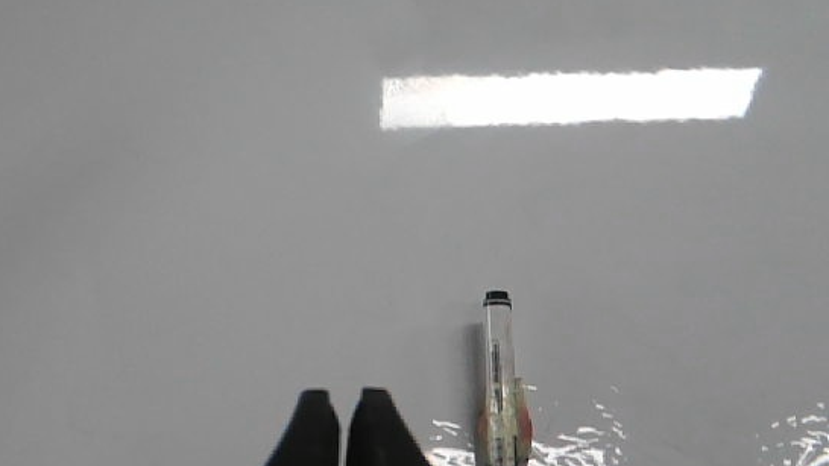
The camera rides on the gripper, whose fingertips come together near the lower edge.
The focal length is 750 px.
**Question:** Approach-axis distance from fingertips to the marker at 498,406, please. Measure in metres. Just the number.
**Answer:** 0.245

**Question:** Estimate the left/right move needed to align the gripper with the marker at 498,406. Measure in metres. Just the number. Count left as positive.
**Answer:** -0.087

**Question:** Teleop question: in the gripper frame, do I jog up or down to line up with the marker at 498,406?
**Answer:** down

